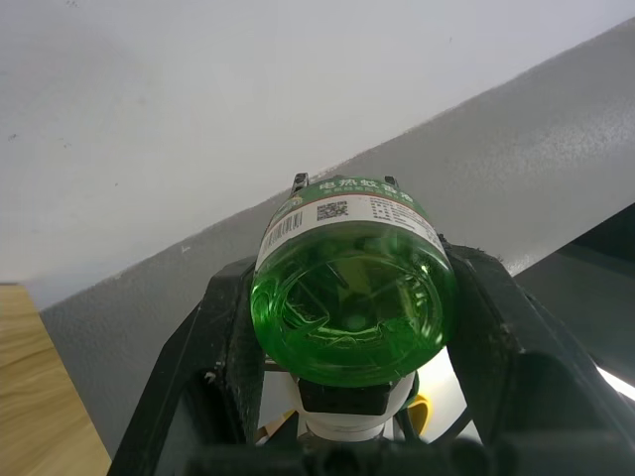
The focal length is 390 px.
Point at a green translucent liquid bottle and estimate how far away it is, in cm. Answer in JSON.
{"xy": [353, 292], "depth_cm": 7.6}
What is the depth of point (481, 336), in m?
0.069
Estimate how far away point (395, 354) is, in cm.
8.2
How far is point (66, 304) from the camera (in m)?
0.598
